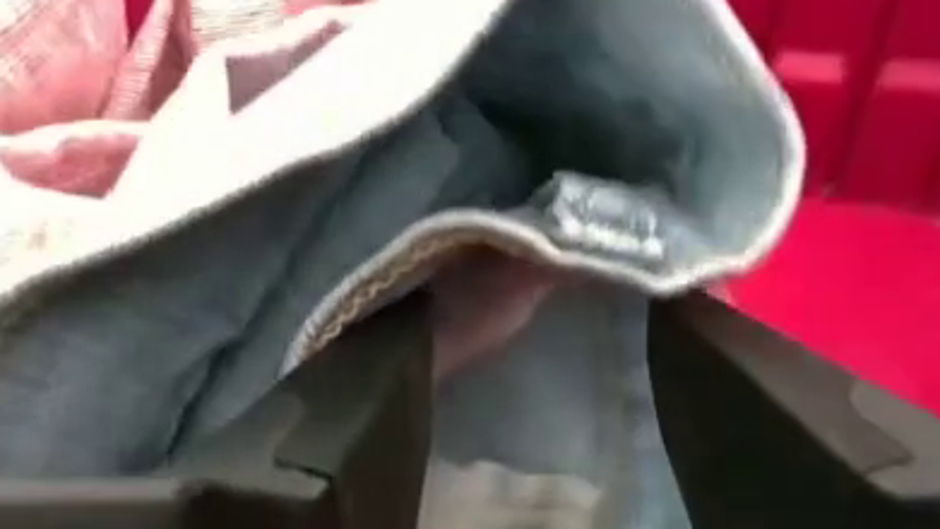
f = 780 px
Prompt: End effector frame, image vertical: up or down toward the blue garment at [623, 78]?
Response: Up in the wrist-cam view.

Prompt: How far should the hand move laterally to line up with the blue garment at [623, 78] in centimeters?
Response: 1.1 cm right to line up with the blue garment at [623, 78].

